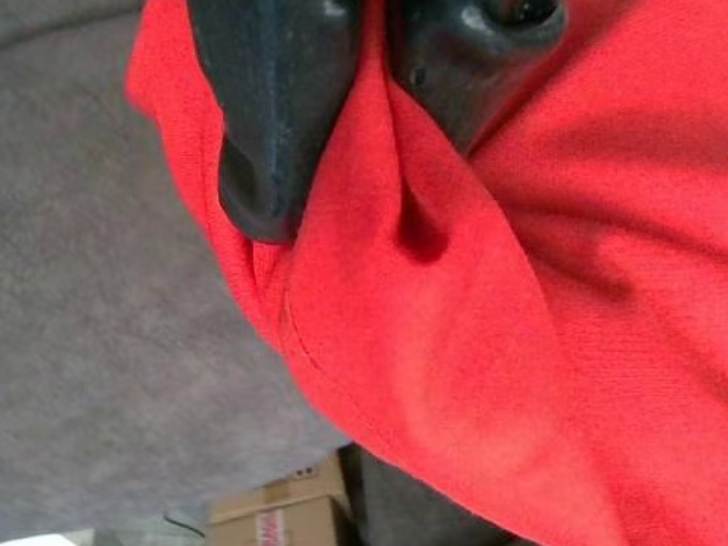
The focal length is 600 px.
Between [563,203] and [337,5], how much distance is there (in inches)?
2.29

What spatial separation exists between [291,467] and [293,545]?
70.9 centimetres

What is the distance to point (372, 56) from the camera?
0.061 m

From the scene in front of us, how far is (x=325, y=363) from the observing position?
0.239ft

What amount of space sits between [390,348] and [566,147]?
56 mm

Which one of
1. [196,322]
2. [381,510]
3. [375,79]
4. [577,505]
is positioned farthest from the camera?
[381,510]

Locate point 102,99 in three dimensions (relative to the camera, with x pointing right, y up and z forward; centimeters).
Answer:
(-11.4, 7.6, 25.3)

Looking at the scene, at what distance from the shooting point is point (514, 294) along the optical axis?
0.218ft

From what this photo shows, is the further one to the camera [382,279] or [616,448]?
[616,448]

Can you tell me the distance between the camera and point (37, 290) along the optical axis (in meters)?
0.251

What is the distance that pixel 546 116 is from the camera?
0.335ft

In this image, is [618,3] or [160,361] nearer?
[618,3]

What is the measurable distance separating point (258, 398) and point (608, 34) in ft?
0.775

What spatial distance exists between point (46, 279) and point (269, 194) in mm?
223

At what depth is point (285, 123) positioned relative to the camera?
59 mm

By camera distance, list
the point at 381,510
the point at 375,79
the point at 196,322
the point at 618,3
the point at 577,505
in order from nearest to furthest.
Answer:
the point at 375,79 → the point at 577,505 → the point at 618,3 → the point at 196,322 → the point at 381,510

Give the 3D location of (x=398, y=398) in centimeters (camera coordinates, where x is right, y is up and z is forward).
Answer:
(0.4, -1.4, 6.6)

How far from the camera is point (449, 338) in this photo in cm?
6.4

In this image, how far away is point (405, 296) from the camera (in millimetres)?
61

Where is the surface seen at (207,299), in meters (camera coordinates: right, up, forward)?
(-0.071, -0.012, 0.266)

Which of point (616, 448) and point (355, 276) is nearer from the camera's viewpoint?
point (355, 276)

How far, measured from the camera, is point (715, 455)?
0.092 meters

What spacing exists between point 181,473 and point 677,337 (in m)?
0.284
